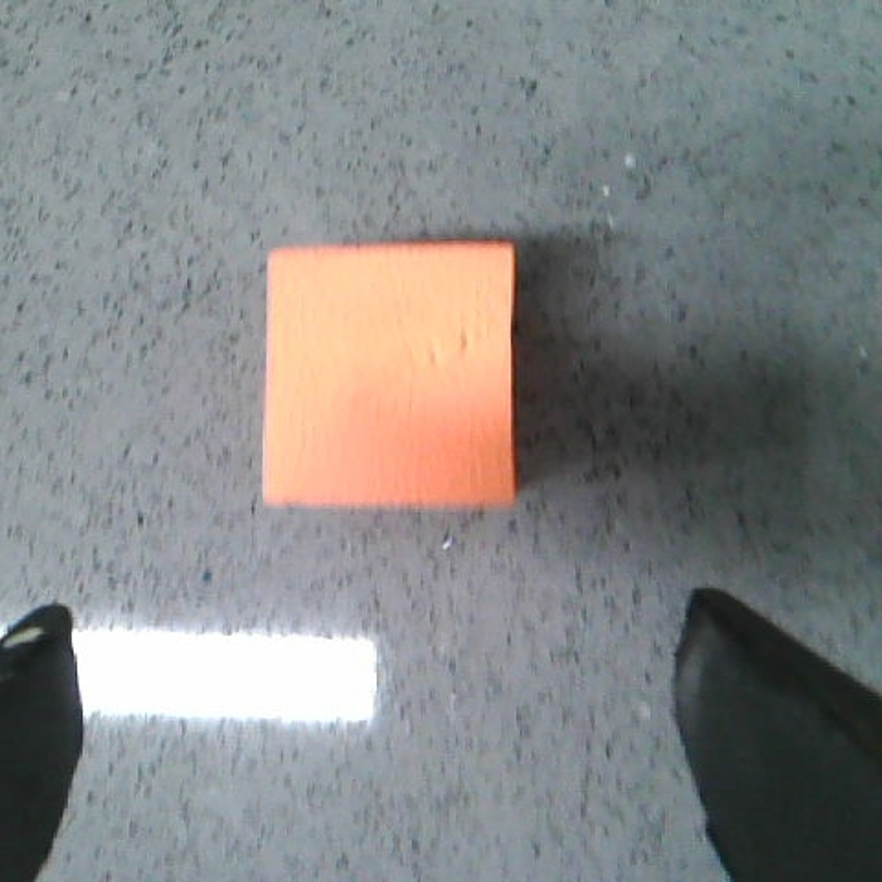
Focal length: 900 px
The physical width of the orange cube comes out to 0.059 metres.
In this image, the depth of the orange cube is roughly 0.216 metres.
